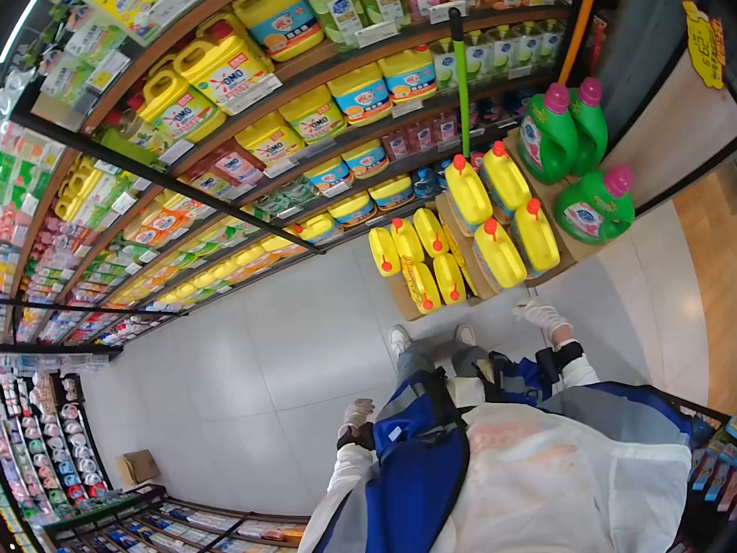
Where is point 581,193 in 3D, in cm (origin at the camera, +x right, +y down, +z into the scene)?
(54.6, -20.8, 58.7)

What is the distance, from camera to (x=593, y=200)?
21.71 inches

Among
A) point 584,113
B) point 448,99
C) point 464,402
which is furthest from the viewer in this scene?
point 448,99

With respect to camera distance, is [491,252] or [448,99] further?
[448,99]

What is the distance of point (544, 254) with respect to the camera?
64.0 centimetres

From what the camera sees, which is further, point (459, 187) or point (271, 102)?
point (459, 187)

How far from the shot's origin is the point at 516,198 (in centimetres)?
68.9

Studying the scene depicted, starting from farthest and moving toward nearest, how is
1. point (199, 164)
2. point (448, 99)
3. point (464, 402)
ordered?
1. point (448, 99)
2. point (199, 164)
3. point (464, 402)

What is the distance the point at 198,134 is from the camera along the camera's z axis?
582 mm

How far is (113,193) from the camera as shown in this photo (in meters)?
0.61

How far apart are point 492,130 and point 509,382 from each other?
1003mm

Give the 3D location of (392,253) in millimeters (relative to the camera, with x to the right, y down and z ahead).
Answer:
(87, -80, 1055)

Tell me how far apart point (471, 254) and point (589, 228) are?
39.8 cm

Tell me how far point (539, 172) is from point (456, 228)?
1.118 feet

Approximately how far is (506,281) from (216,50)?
32.50 inches

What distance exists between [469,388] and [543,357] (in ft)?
0.51

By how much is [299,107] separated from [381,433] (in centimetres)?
77.7

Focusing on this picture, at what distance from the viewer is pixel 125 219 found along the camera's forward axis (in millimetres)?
725

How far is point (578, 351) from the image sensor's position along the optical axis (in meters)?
0.45

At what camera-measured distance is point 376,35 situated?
0.48 m

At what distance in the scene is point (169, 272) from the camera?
4.297 ft

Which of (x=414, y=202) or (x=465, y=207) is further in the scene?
(x=414, y=202)

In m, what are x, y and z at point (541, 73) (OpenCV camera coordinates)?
(0.629, -0.718, 0.737)
